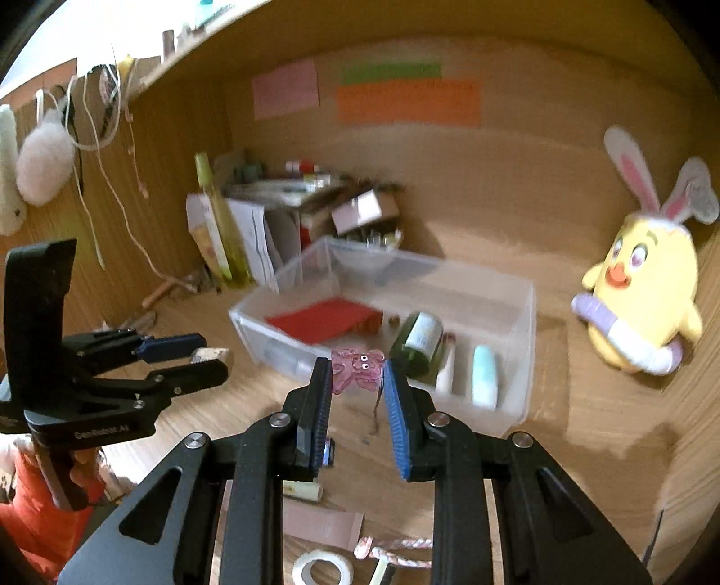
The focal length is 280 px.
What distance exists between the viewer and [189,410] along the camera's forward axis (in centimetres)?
24.2

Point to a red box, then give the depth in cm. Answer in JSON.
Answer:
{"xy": [324, 322], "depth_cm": 25.2}

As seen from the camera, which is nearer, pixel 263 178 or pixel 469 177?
pixel 469 177

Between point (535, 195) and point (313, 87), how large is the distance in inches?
14.04

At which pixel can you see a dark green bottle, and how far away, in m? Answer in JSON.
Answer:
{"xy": [416, 344], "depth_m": 0.234}

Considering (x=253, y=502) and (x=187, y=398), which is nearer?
(x=253, y=502)

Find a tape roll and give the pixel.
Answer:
[322,567]

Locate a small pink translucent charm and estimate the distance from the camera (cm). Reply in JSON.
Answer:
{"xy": [358, 367], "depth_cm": 12.9}

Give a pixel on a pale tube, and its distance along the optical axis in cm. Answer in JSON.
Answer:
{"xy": [484, 376], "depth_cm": 23.1}

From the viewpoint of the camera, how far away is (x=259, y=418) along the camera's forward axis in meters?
0.236

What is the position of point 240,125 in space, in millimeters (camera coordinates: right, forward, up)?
(-225, 435, 341)

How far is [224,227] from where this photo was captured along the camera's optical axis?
0.360 meters

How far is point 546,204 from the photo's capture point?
0.928 ft

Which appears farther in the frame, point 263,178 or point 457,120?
point 263,178

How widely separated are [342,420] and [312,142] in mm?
404

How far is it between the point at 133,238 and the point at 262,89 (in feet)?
1.118

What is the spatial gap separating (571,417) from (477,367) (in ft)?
0.382

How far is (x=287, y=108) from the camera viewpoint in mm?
376

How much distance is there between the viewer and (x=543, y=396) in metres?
0.216

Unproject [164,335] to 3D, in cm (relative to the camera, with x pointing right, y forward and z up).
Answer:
(-28.4, 34.0, -5.5)

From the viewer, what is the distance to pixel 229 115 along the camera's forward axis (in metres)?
0.431

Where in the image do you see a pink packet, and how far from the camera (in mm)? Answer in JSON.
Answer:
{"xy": [324, 524], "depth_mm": 149}

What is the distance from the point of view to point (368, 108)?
0.326 metres
